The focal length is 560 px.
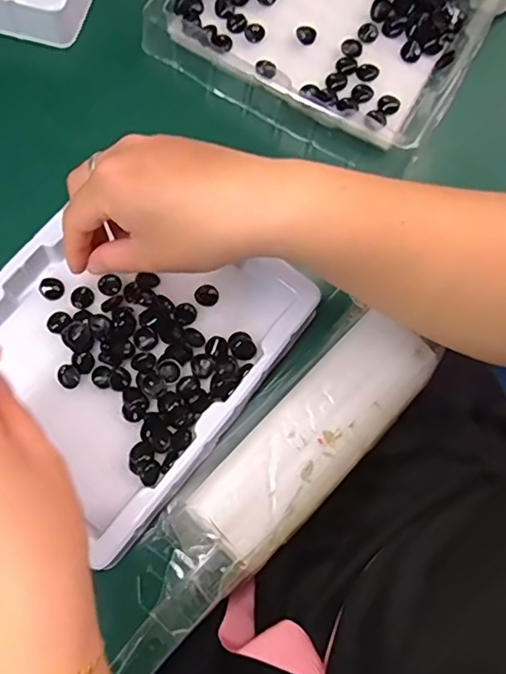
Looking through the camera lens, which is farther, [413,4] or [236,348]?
[413,4]

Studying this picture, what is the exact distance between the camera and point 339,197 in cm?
27.8

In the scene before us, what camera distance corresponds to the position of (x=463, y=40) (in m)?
0.45

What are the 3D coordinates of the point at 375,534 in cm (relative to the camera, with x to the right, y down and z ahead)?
(8.1, 13.4, 37.6)

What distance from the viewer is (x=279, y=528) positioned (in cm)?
34.5

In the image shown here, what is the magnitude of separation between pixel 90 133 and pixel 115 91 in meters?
0.04

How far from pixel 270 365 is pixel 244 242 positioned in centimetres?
9.6

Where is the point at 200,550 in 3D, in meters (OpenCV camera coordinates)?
(-0.033, 0.133, 0.335)

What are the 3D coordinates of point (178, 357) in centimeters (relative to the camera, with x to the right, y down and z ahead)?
(-4.8, 1.4, 34.9)

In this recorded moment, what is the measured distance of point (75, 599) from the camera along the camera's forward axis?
0.650 feet

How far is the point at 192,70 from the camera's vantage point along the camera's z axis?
17.01 inches

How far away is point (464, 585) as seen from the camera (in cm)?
27.3

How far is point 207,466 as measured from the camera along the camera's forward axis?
1.149 feet

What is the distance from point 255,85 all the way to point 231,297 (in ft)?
0.54

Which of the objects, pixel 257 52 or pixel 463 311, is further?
pixel 257 52

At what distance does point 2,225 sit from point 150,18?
0.19 meters

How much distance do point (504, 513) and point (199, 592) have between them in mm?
177

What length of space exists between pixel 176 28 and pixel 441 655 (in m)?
0.43

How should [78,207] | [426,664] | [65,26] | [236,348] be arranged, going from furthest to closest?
[65,26] > [236,348] > [78,207] > [426,664]

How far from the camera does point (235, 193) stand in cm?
27.2

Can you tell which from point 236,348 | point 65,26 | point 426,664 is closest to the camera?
point 426,664

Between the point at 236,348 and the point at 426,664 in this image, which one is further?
the point at 236,348

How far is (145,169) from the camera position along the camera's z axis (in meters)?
0.27
